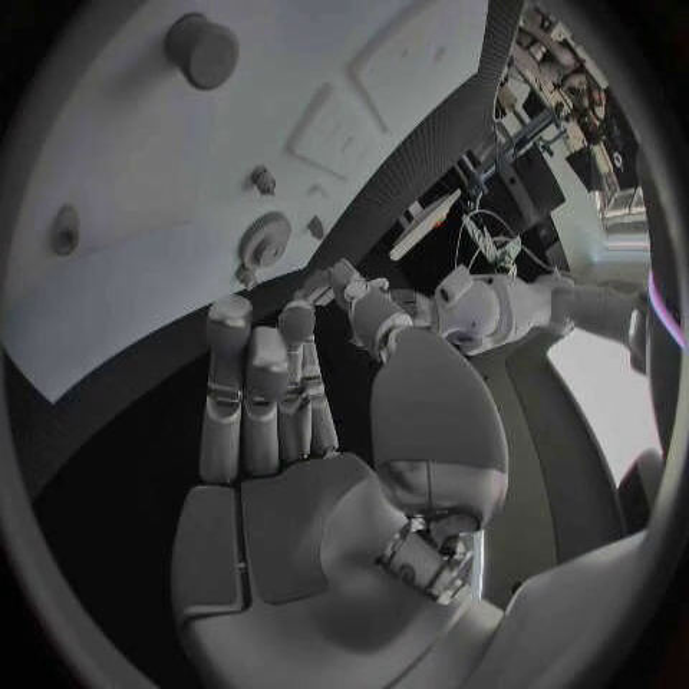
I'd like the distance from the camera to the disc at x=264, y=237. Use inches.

About 6.6 inches from the camera.

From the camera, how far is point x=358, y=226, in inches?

It's roughly 15.6 inches from the lens.

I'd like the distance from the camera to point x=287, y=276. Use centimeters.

34.3 centimeters from the camera.

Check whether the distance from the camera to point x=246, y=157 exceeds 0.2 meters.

no

